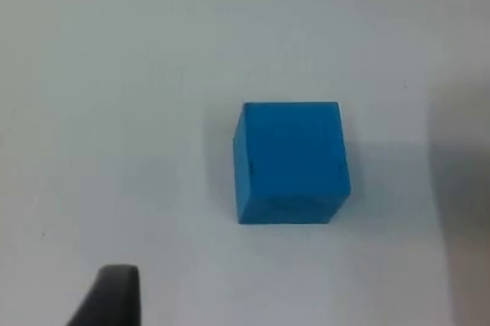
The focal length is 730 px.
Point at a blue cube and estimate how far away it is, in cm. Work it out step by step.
Location: (292, 174)
Opposite edges: (291, 103), (291, 222)
Size in pixels = 222 - 103 = 119 px
Physical size ≈ 6.3 cm
Depth = focal length · physical size / size in pixels = 730 · 6.3 / 119 = 38.6 cm
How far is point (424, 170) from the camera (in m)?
0.412
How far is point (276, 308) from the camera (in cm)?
37.4
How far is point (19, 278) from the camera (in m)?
0.377
